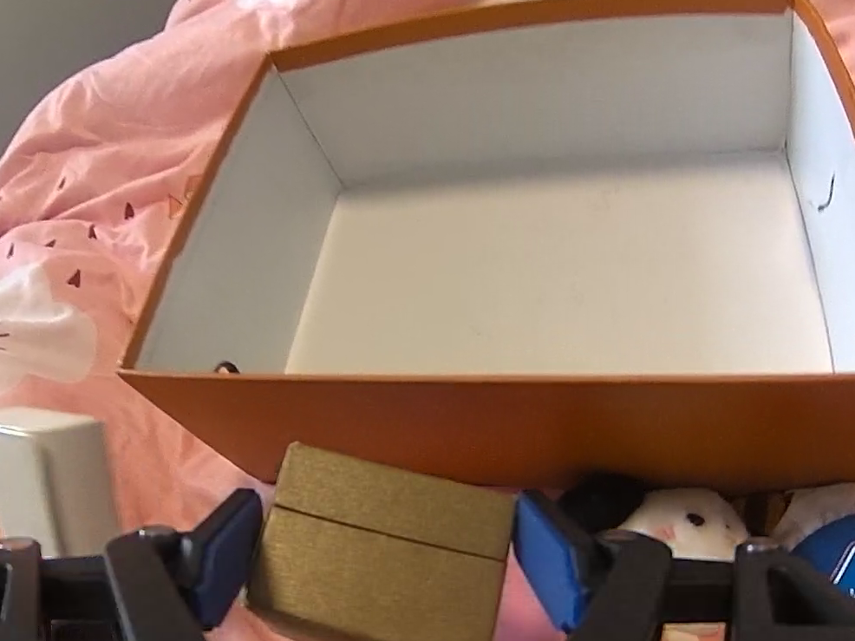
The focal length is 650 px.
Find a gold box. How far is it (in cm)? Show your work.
Location: (377, 561)
Endpoints: (263, 535), (500, 593)
Span in the image = √((500 - 263)² + (593 - 535)²) = 244 px
Physical span ≈ 4.6 cm
Depth = focal length · physical span / span in the image = 650 · 4.6 / 244 = 12.3 cm
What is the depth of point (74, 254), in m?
0.441
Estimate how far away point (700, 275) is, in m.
0.305
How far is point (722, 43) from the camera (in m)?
0.279
